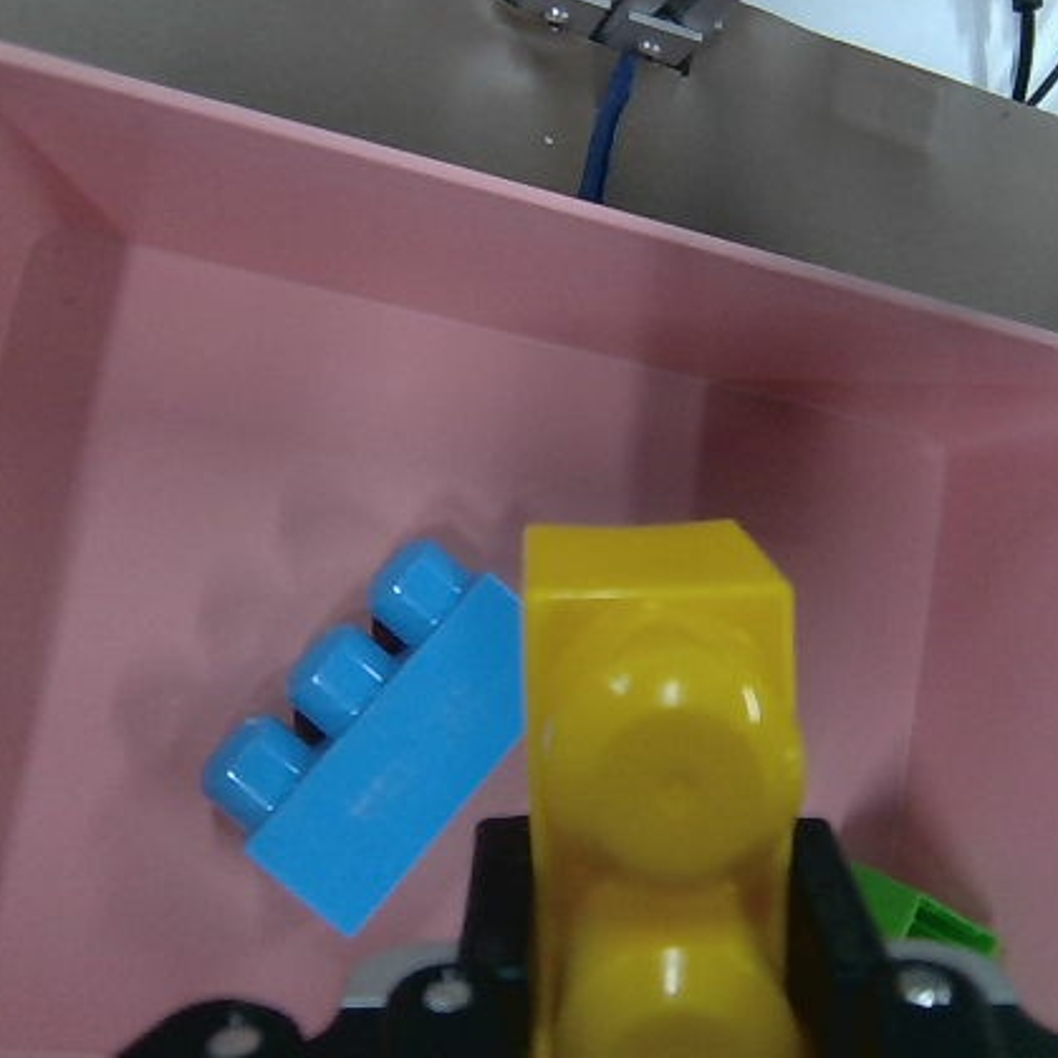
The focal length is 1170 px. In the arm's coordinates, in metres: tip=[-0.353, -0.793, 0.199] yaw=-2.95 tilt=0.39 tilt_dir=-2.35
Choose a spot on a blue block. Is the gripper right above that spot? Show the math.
Blue block: pixel (420, 723)
Spot straight below the gripper: (665, 876)
Error right in the picture: about -0.003 m
Error up in the picture: about 0.004 m
Picture right, in the arm's axes = (cos(yaw), sin(yaw)) = (cos(-2.95), sin(-2.95)) = (-0.982, -0.190)
Picture up, in the arm's axes = (-sin(yaw), cos(yaw)) = (0.190, -0.982)
Move = error right * picture right + error up * picture up = -0.003 * (-0.982, -0.190) + 0.004 * (0.190, -0.982) = (0.004, -0.003) m
New position = tip + move = (-0.353, -0.793) + (0.004, -0.003) = (-0.349, -0.796) m
Length of the move = sqrt(0.004^2 + (-0.003)^2) = 0.005 m
Lined up (within 0.02 m)? 0.005 < 0.02, so yes
